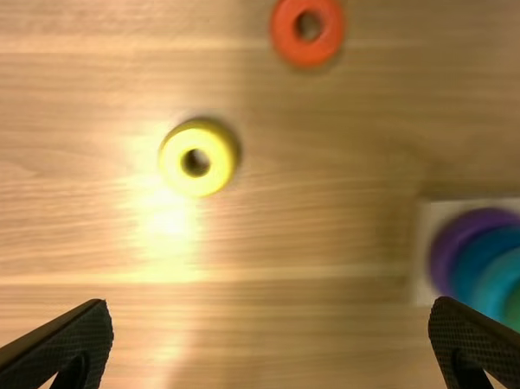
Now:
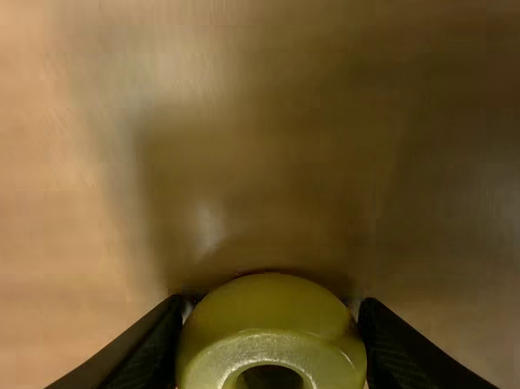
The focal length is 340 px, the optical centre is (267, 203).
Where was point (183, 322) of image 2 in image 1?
on the gripper
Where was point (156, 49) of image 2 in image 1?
[155, 60]
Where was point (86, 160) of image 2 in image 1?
[124, 92]
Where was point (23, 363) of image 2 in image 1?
[67, 184]
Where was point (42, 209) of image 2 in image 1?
[103, 108]
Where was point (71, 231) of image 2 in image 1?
[110, 119]
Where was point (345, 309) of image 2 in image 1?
on the gripper
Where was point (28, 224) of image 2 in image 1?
[96, 113]
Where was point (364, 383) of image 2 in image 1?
on the gripper
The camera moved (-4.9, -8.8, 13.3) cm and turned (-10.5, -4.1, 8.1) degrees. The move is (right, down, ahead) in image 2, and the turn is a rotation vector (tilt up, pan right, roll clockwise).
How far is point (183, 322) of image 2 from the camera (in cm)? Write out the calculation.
Same point in image 1: it moves with the camera, so can't triangulate
Estimated depth ≈ 7.3 cm
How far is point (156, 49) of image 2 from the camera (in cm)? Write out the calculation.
Same point in image 1: (155, 60)
Lens distortion: small
Without the rotation = (155, 60) rotated by (10.5, 4.1, -8.1) degrees = (147, 2)
Shift in y = 2 - 49 = -47 px
Pixels from centre = 2 - 203 = -201 px
Depth = (focal length × move down - pixels from centre × move ahead) / shift = (340 × (-8.8) - (-201) × 13.3) / (-47) = (-2992 - (-2673.3)) / (-47) = -318.7 / (-47) = 6.8 cm
